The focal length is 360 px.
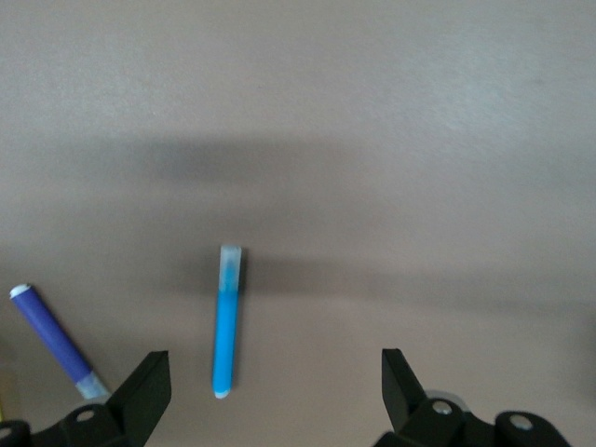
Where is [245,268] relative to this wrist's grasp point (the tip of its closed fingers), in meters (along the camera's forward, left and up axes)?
(0.119, 0.032, 0.026)

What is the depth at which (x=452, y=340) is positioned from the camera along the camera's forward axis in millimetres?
278

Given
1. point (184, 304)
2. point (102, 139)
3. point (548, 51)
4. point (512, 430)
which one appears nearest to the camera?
point (512, 430)

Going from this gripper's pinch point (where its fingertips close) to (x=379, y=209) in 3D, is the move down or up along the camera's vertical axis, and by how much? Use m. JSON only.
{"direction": "up", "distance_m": 0.071}

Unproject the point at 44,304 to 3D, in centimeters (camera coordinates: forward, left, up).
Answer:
(31.0, 22.2, -6.9)

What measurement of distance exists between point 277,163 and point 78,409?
19.0cm

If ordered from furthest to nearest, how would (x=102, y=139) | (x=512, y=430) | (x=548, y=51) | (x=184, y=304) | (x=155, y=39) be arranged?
1. (x=184, y=304)
2. (x=102, y=139)
3. (x=155, y=39)
4. (x=548, y=51)
5. (x=512, y=430)

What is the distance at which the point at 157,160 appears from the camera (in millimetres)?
269

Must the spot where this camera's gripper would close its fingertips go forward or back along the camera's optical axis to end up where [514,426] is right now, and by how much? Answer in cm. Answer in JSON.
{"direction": "back", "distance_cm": 7.0}

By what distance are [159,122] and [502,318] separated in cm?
29.3

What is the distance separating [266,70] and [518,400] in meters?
0.317

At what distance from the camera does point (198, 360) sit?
0.310m

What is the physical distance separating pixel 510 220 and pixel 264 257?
0.179 meters

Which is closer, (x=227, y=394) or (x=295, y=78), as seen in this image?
(x=295, y=78)

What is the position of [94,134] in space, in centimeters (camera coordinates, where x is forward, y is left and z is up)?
(26.9, 15.5, 6.8)

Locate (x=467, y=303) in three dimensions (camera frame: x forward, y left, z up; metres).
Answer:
(0.269, -0.125, -0.059)

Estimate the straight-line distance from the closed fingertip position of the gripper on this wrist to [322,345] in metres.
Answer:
0.137

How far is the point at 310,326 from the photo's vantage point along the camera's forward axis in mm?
289

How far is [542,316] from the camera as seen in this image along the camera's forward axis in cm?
26.5

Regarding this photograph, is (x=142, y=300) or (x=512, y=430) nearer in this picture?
(x=512, y=430)

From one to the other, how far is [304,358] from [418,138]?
193 mm

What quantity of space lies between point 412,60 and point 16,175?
31.1cm

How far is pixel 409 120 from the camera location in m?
0.242

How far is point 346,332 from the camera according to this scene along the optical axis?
0.940 feet

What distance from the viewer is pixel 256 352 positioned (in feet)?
0.987

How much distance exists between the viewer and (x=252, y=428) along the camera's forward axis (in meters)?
0.321
